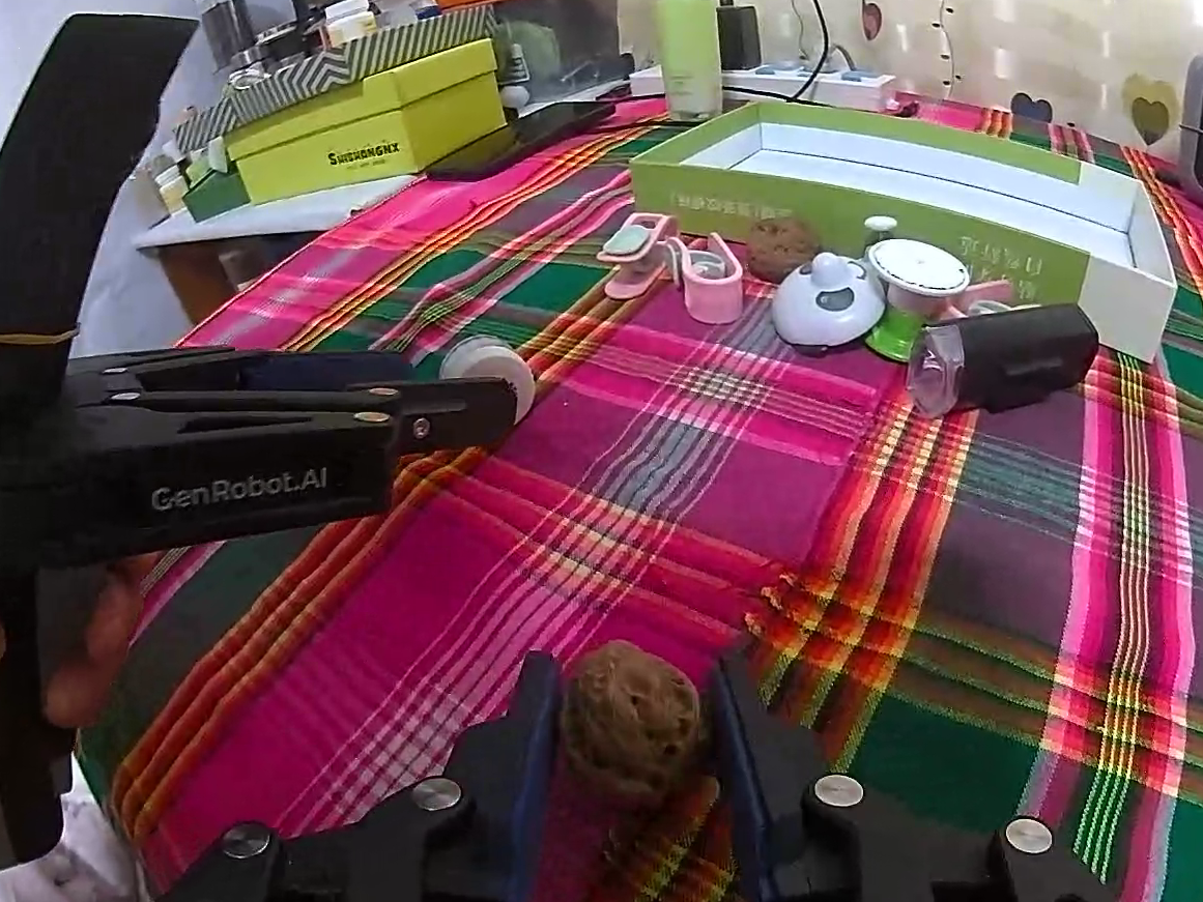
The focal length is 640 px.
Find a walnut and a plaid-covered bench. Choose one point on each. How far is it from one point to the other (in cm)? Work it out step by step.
Walnut: at (631, 726), depth ≈ 9.7 cm
Plaid-covered bench: at (1152, 646), depth ≈ 11.1 cm
Difference across the image ≈ 12.4 cm
Depth difference = 11.1 - 9.7 = 1.4 cm
Straight-line distance = √(difference across the image² + depth difference²) = √(12.4² + 1.4²) = 12.5 cm
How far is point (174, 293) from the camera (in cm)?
84.9
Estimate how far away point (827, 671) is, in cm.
12.7
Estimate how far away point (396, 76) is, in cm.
39.8
